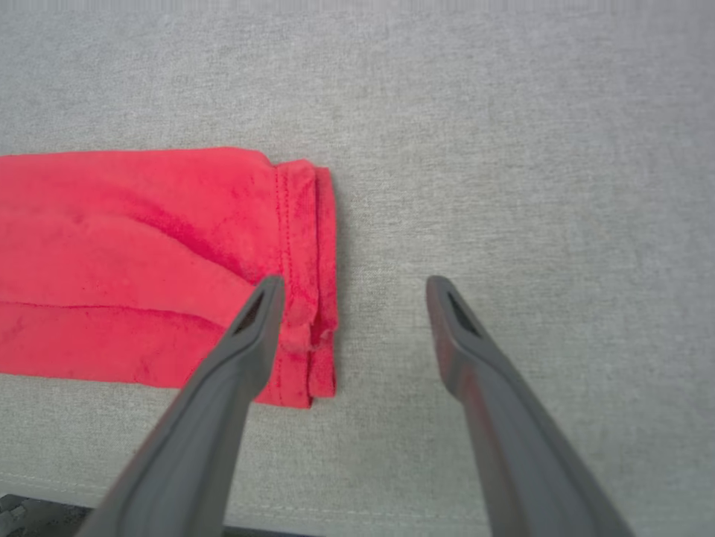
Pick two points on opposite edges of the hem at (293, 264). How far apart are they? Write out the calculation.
Physical size ≈ 11.7 cm
Endpoints: (283, 405), (302, 160)
Size in pixels = √((302 − 283)² + (405 − 160)²) = 246 px
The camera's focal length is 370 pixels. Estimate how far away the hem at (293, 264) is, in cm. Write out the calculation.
Depth = focal length × physical size / size in pixels = 370 × 11.7 / 246 = 17.6 cm
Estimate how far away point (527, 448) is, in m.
0.063
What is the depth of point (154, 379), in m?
0.191
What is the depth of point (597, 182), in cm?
17.7
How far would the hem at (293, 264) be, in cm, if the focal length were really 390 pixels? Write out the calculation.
Depth = focal length × physical size / size in pixels = 390 × 11.7 / 246 = 18.5 cm
